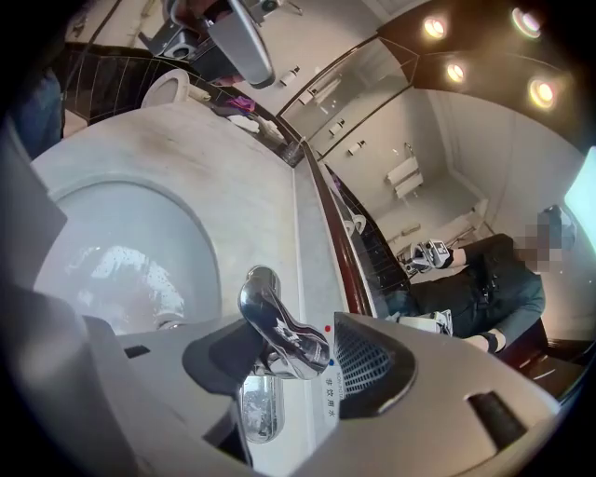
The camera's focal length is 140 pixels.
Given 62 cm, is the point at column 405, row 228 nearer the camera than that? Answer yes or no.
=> no
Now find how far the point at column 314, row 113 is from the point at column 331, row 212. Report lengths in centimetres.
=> Roughly 114.9 cm.
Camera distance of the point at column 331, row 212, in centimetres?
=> The point at column 331, row 212 sits about 32.5 cm away.
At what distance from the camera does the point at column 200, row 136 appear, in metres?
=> 0.309 m, roughly.
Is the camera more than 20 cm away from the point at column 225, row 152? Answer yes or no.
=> yes
